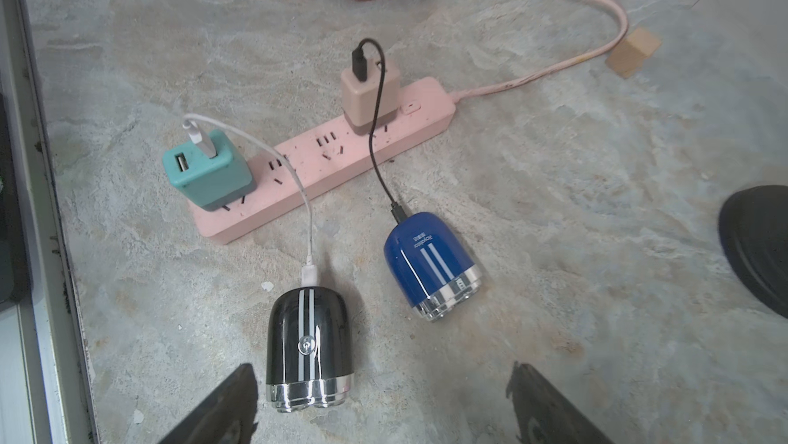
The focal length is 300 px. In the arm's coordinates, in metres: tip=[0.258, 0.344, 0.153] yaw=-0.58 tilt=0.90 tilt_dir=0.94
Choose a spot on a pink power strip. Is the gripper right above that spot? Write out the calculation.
Pink power strip: at (329, 156)
Going straight down, the gripper lands at: (371, 366)
Error right in the picture ~ -0.040 m
Error up in the picture ~ 0.143 m
Picture right, in the arm's axes = (cos(yaw), sin(yaw)) = (cos(-0.58), sin(-0.58)) = (0.836, -0.548)
Picture up, in the arm's axes = (-sin(yaw), cos(yaw)) = (0.548, 0.836)
Move = error right * picture right + error up * picture up = -0.040 * (0.836, -0.548) + 0.143 * (0.548, 0.836) = (0.045, 0.141) m
Goal = tip + move = (0.258, 0.344) + (0.045, 0.141) = (0.303, 0.485) m
Length of the move = sqrt(0.045**2 + 0.141**2) = 0.148 m
Lined up (within 0.02 m)? 0.148 >= 0.02, so no
